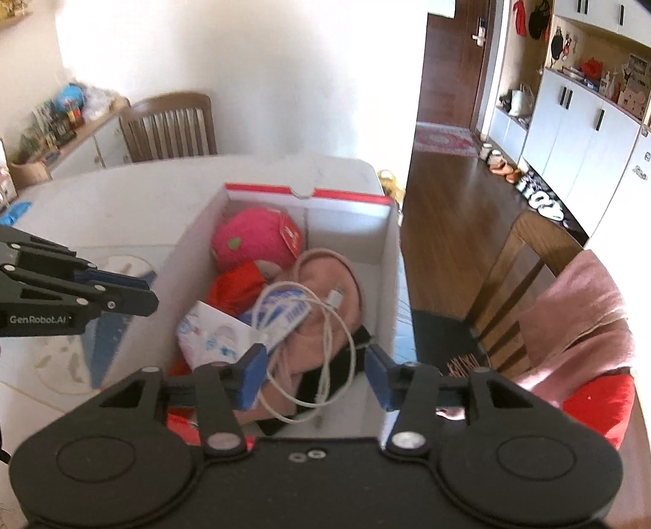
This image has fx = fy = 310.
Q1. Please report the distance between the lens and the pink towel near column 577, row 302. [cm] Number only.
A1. 38.2

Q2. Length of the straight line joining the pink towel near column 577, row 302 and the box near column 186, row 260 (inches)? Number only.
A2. 22.2

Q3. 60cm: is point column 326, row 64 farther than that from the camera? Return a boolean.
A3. True

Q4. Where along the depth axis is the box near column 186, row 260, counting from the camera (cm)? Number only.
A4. 30.6

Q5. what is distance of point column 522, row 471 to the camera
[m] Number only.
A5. 0.039

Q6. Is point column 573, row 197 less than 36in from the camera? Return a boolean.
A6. False

